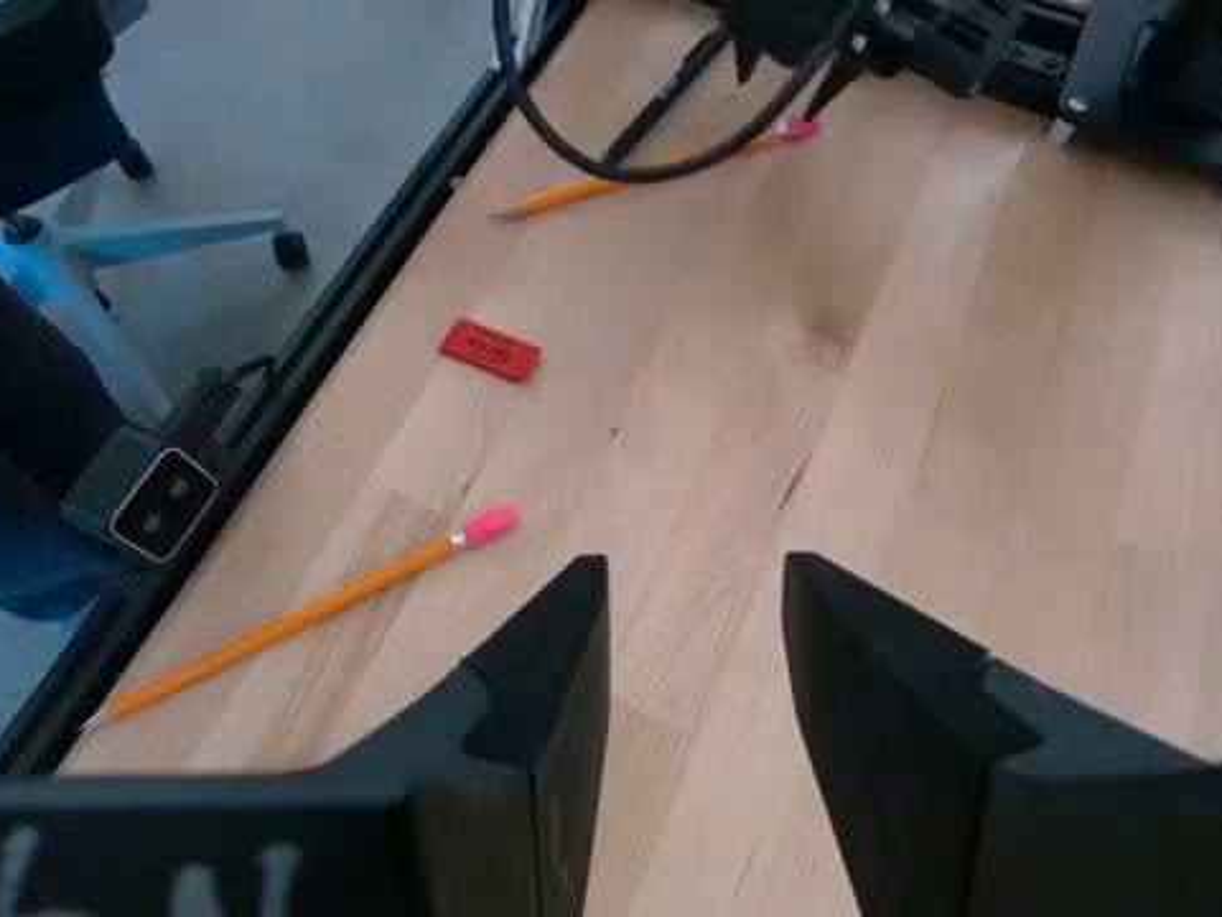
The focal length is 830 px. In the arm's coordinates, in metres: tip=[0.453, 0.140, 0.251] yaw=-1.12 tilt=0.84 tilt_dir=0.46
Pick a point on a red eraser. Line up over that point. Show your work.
Red eraser: at (479, 345)
Going straight down, the gripper lands at: (655, 788)
Error right in the picture ≈ -0.088 m
Error up in the picture ≈ 0.207 m
Picture right, in the arm's axes = (cos(yaw), sin(yaw)) = (cos(-1.12), sin(-1.12)) = (0.436, -0.900)
Picture up, in the arm's axes = (-sin(yaw), cos(yaw)) = (0.900, 0.436)
Move = error right × picture right + error up × picture up = -0.088 × (0.436, -0.900) + 0.207 × (0.900, 0.436) = (0.148, 0.169) m
New position = tip + move = (0.453, 0.140) + (0.148, 0.169) = (0.601, 0.309) m
Distance to move = √(0.148² + 0.169²) = 0.225 m
Lined up to begin with (within 0.02 m)? 0.225 ≥ 0.02, so no
